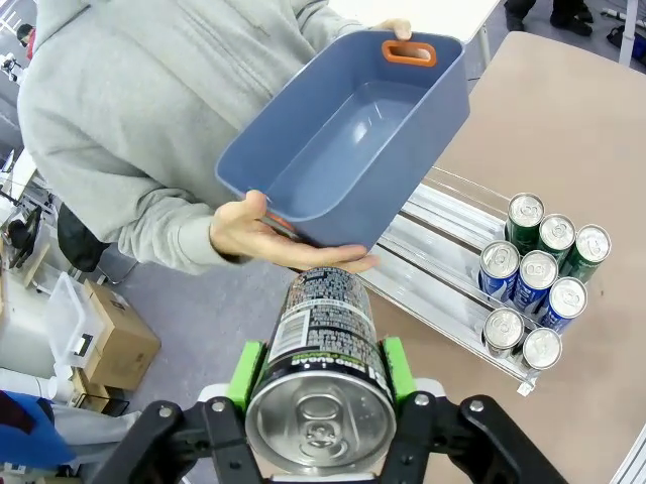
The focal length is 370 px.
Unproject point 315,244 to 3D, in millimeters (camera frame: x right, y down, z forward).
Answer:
(-10, 0, 379)

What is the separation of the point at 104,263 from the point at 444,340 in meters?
2.759

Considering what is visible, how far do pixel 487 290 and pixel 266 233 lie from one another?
33.1 centimetres

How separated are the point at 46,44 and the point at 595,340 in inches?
34.89

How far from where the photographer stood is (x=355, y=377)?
0.326 feet

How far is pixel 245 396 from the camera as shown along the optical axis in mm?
110

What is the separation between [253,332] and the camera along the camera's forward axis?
68.16 inches

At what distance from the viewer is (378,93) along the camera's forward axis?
518mm

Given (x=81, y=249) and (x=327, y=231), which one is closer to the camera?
(x=327, y=231)

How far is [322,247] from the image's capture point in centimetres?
37.5

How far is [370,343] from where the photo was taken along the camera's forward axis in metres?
0.127

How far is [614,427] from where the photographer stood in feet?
1.222

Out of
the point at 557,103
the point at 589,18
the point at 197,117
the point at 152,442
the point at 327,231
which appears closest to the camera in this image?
the point at 152,442

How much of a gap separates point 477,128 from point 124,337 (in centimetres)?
187.1

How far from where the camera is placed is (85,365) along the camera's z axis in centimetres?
159.2

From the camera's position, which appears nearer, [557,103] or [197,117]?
[197,117]

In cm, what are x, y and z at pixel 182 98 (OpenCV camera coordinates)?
(-19.1, -19.6, 43.3)

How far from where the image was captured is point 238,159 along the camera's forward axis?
0.454m

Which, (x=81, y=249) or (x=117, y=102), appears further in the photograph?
(x=81, y=249)

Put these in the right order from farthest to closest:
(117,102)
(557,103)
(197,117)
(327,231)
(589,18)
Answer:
(589,18)
(557,103)
(197,117)
(117,102)
(327,231)

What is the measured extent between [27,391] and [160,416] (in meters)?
2.142

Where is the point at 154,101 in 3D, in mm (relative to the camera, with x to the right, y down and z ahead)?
(-221, -187, 412)

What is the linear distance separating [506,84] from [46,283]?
9.400 ft
